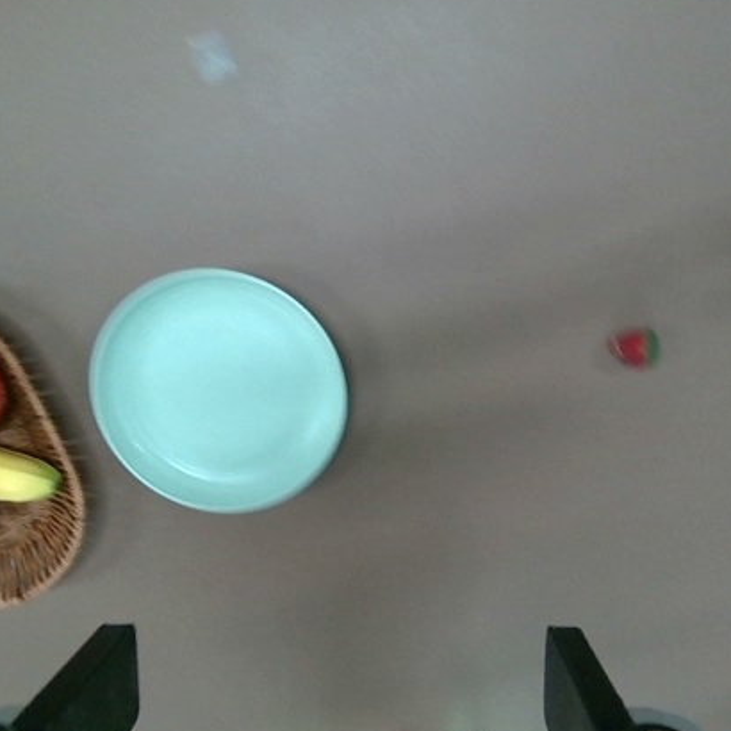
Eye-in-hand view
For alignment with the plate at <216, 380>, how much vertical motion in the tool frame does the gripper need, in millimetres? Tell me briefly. 27 millimeters up relative to the gripper axis.
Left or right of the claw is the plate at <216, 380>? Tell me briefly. Pretty sure it's left.
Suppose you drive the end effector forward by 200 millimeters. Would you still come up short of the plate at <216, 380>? Yes.
